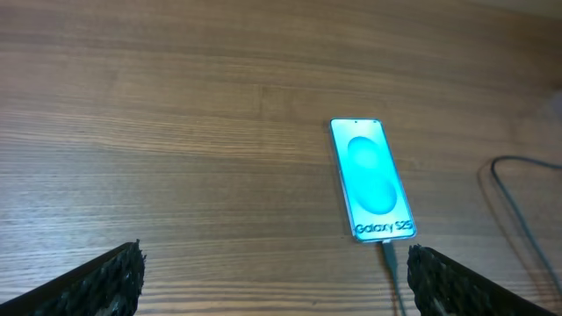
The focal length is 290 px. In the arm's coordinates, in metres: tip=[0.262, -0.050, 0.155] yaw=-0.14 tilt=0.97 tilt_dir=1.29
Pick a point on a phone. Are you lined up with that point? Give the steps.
Phone: at (381, 219)
Where the gripper would land if lowered vertically: (239, 291)
Error right in the picture: about 0.141 m
Error up in the picture: about 0.070 m
Picture right, in the arm's axes = (cos(yaw), sin(yaw)) = (cos(-0.14), sin(-0.14)) = (0.990, -0.140)
Picture up, in the arm's axes = (-sin(yaw), cos(yaw)) = (0.140, 0.990)
Move = error right * picture right + error up * picture up = 0.141 * (0.990, -0.140) + 0.070 * (0.140, 0.990) = (0.149, 0.050) m
New position = tip + move = (0.262, -0.050) + (0.149, 0.050) = (0.411, 0.000) m
Length of the move = sqrt(0.149^2 + 0.050^2) = 0.157 m
Lined up (within 0.02 m)? 0.157 >= 0.02, so no
